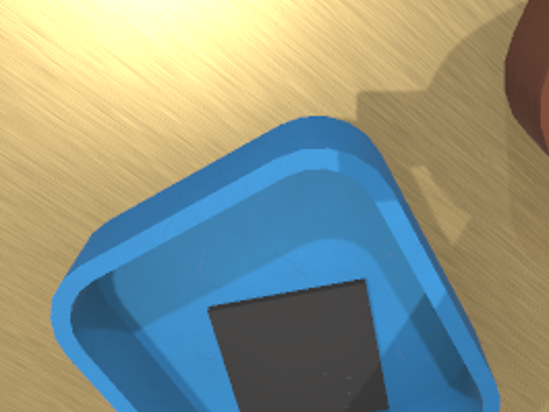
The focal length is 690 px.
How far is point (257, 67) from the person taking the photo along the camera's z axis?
231 mm

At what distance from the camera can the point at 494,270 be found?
0.26 m

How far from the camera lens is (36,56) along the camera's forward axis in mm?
234

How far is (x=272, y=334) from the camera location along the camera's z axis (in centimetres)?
26.2

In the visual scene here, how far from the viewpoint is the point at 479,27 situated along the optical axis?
0.733 ft

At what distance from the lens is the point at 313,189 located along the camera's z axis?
0.24 metres

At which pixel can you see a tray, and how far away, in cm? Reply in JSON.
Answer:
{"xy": [257, 255], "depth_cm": 25.4}

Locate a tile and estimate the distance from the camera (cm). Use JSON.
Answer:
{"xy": [301, 355], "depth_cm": 26.5}
